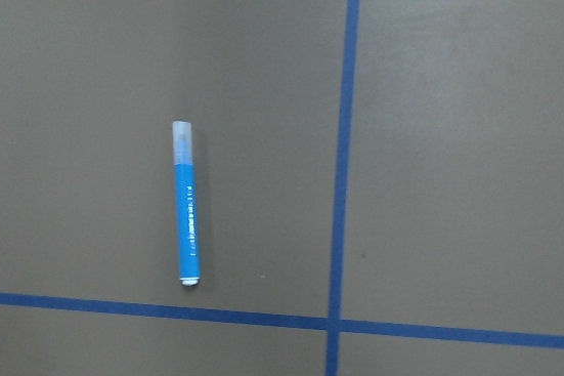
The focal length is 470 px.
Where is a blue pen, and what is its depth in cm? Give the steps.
Pixel: (182, 130)
Edges: (182, 121), (190, 285)
Span in pixels = √((190 − 182)² + (285 − 121)²) = 164 px
Physical span ≈ 13.5 cm
Distance = focal length × physical span / span in pixels = 470 × 13.5 / 164 = 38.7 cm
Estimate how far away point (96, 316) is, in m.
0.400
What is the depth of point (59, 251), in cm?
40.5
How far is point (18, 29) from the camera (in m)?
0.418
